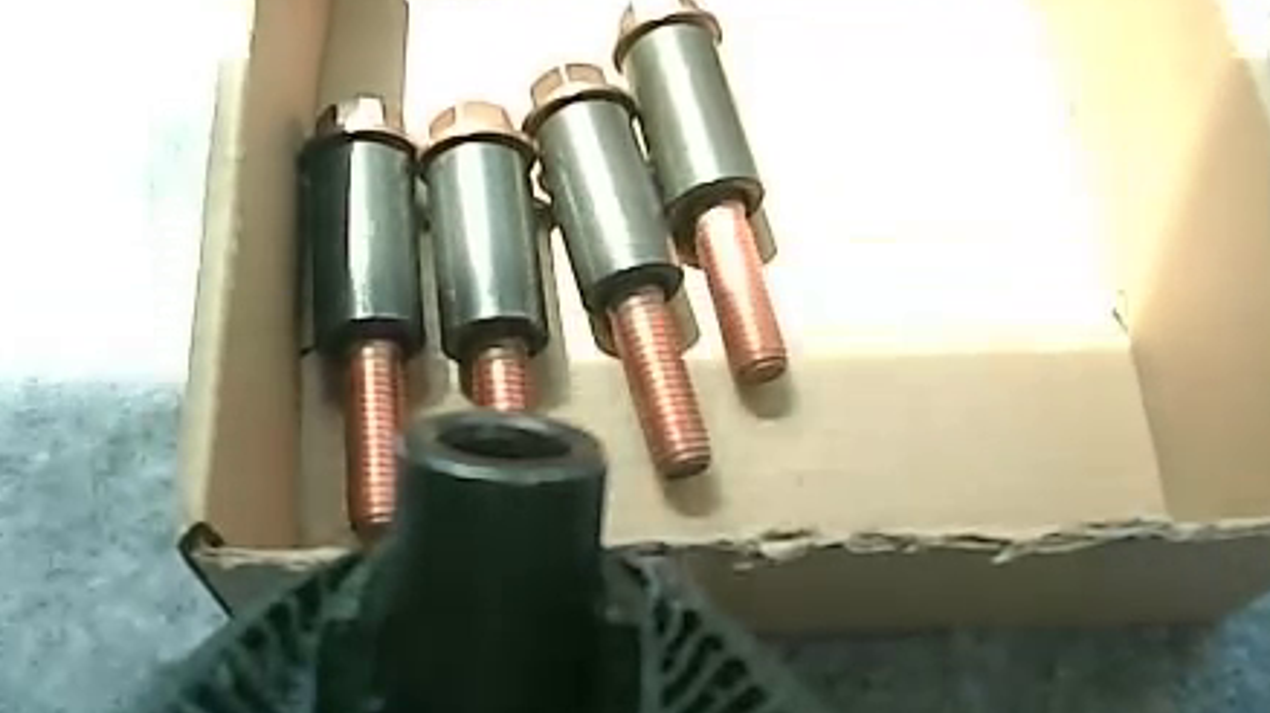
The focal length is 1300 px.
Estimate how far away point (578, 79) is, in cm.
22.7
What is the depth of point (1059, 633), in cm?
20.0
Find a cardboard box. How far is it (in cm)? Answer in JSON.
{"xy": [1088, 392], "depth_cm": 22.0}
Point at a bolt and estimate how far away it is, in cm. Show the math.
Position in the image: (598, 184)
Edge pixels: (577, 285), (672, 257)
Apparent size = √((672 - 577)² + (285 - 257)²) = 99 px
Physical size ≈ 1.6 cm
Depth = focal length · physical size / apparent size = 1300 · 1.6 / 99 = 21.0 cm
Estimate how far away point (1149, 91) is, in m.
0.22
